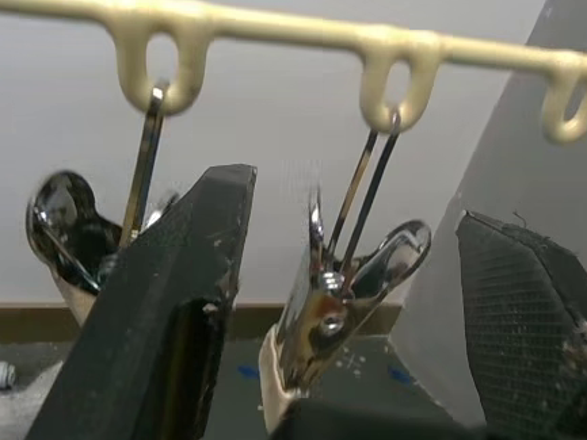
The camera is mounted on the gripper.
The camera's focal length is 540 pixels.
If I'm looking through this camera, how far away is the surface at [195, 387]?
a) 4.1cm
b) 6.9cm
b) 6.9cm
How far apart, point to point, are the surface at [271, 23] and the surface at [153, 329]?
a) 2.9cm
b) 11.0cm
c) 4.5cm
d) 7.0cm
d) 7.0cm
State how much farther from the camera the surface at [271, 23] is than the surface at [584, 428].
a) 1.5cm
b) 4.5cm
c) 2.6cm
b) 4.5cm
So how far away from us is the surface at [153, 329] in this picture?
a) 6.6cm
b) 9.3cm
a) 6.6cm
Work out how far the surface at [580, 363] is from the camera's viewpoint.
a) 3.2cm
b) 6.6cm
b) 6.6cm
